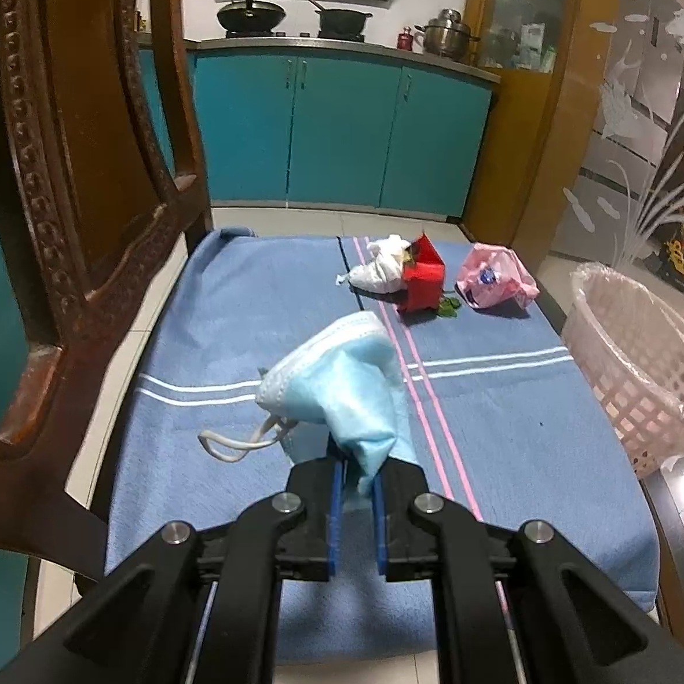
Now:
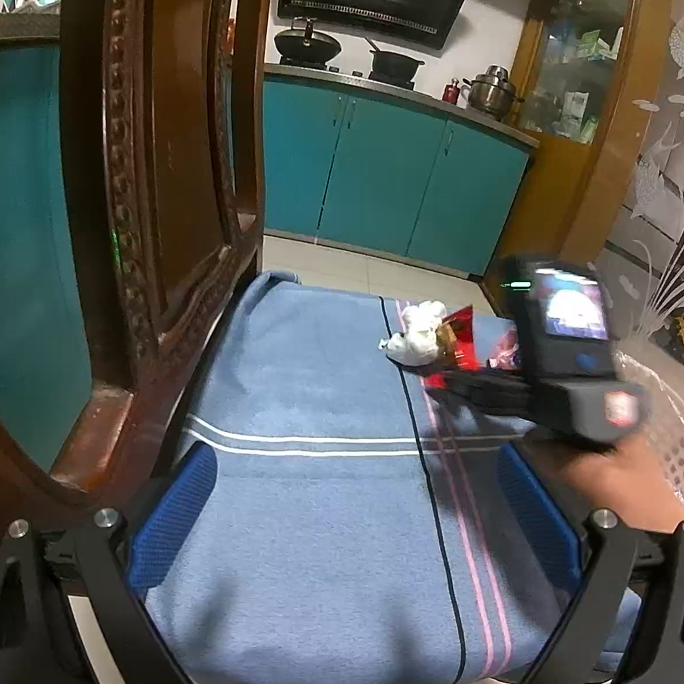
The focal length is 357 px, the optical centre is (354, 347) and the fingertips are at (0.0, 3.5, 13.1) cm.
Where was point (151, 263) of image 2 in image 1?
[71, 224]
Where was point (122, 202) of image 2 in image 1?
[31, 170]
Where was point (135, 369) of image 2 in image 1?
[60, 324]
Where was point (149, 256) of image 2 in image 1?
[67, 218]
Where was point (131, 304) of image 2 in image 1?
[50, 262]
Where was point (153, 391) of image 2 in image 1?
[85, 346]
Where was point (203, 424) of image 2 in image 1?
[155, 382]
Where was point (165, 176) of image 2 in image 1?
[77, 142]
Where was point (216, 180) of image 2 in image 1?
[140, 143]
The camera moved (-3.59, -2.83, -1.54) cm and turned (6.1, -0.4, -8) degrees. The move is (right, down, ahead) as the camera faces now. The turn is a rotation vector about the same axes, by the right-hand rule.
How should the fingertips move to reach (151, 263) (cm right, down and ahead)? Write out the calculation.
Match in image 1: (71, 224)
Lens distortion: too large to triangulate
Depth by eye ≈ 16.2 cm
Right of the camera ≈ -10.7 cm
Down from the camera ≈ -4.4 cm
Offset = (right, down, depth) - fingertips = (-10.7, -4.4, 16.2) - (0.0, 3.5, 13.1) = (-10.7, -7.9, 3.1) cm
Between the fingers? no
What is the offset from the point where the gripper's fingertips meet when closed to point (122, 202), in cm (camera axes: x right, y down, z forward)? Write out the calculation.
Match in image 1: (31, 170)
Lens distortion: too large to triangulate
Depth by eye ≈ 12.5 cm
Right of the camera ≈ -10.4 cm
Down from the camera ≈ -6.5 cm
Offset = (right, down, depth) - fingertips = (-10.4, -6.5, 12.5) - (0.0, 3.5, 13.1) = (-10.4, -10.0, -0.6) cm
Between the fingers? no
